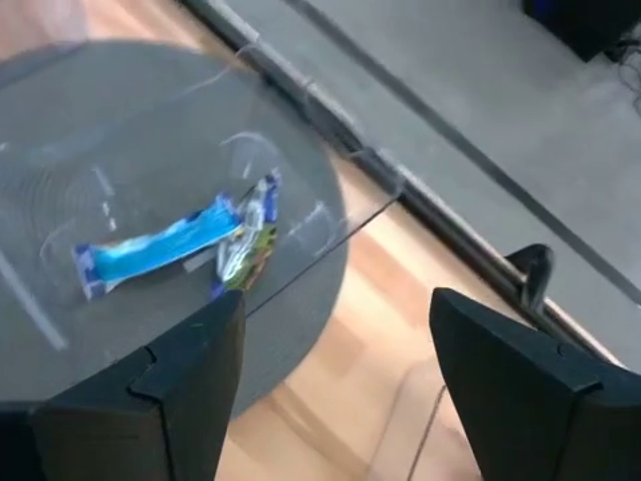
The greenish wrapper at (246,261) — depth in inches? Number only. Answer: 13.9
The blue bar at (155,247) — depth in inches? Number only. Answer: 13.0
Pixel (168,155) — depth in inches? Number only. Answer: 15.6
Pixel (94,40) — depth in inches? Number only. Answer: 16.5
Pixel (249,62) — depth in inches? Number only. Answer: 18.3
